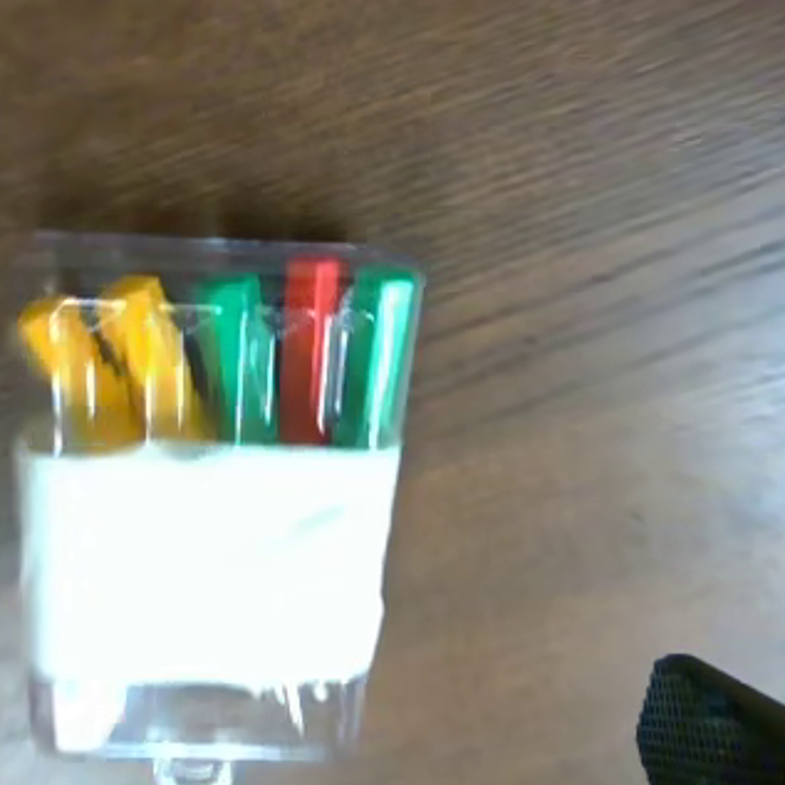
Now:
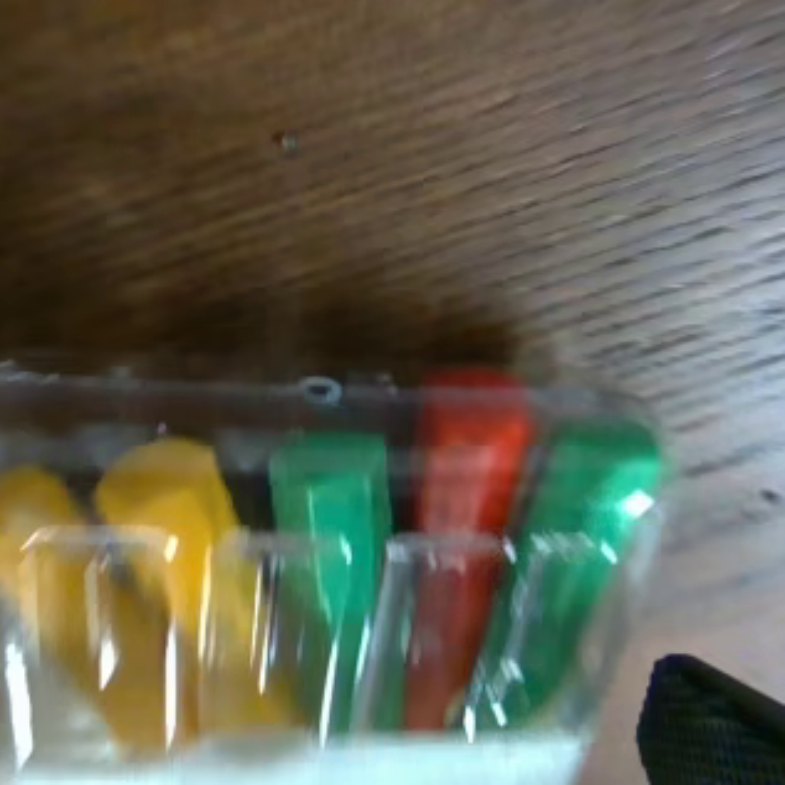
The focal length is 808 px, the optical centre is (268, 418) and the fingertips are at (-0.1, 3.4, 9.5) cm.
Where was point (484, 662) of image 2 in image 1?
[322, 399]
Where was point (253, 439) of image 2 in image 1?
[185, 280]
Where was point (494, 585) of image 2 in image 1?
[323, 341]
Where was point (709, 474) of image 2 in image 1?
[486, 324]
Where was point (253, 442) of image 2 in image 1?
[183, 272]
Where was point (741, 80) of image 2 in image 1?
[452, 73]
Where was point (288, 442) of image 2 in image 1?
[204, 278]
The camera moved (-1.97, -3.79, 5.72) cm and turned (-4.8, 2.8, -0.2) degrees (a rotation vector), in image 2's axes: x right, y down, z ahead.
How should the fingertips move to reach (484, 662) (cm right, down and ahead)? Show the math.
Same point in image 1: (322, 399)
Lens distortion: small
Corrected for the turn = (322, 399) rotated by (4.8, -2.8, 0.2) degrees = (283, 331)
Parallax in y = 331 − 662 = -331 px
Pixels from centre = 331 − 418 = -87 px
Depth = (focal length × move down − pixels from centre × move ahead) ÷ parallax = (808 × (-3.79) − (-87) × 5.72) ÷ (-331) = (-3062.32 − (-497.64)) ÷ (-331) = -2564.68 ÷ (-331) = 7.7 cm
Right of the camera = (x − centre x) × depth ÷ focal length = (484 − 268) × 7.7 ÷ 808 = 2.1 cm
Down from the camera = (y − centre y) × depth ÷ focal length = (662 − 418) × 7.7 ÷ 808 = 2.3 cm
From the fingertips = (right, down, depth) − fingertips = (2.1, 2.3, 7.7) − (-0.1, 3.4, 9.5) = (2.2, -1.1, -1.8) cm
Would the fingertips close on that exact spot? maybe
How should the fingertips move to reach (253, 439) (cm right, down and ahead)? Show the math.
Same point in image 1: (185, 280)
Lens distortion: small
Corrected for the turn = (185, 280) rotated by (4.8, -2.8, 0.2) degrees = (144, 208)
Parallax in y = 208 − 439 = -231 px
Pixels from centre = 208 − 418 = -210 px
Depth = (focal length × move down − pixels from centre × move ahead) ÷ parallax = (808 × (-3.79) − (-210) × 5.72) ÷ (-231) = (-3062.32 − (-1201.2)) ÷ (-231) = -1861.12 ÷ (-231) = 8.1 cm
Right of the camera = (x − centre x) × depth ÷ focal length = (253 − 268) × 8.1 ÷ 808 = -0.2 cm
Down from the camera = (y − centre y) × depth ÷ focal length = (439 − 418) × 8.1 ÷ 808 = 0.2 cm
From the fingertips = (right, down, depth) − fingertips = (-0.2, 0.2, 8.1) − (-0.1, 3.4, 9.5) = (-0.1, -3.2, -1.4) cm
Would the fingertips close on that exact spot? no
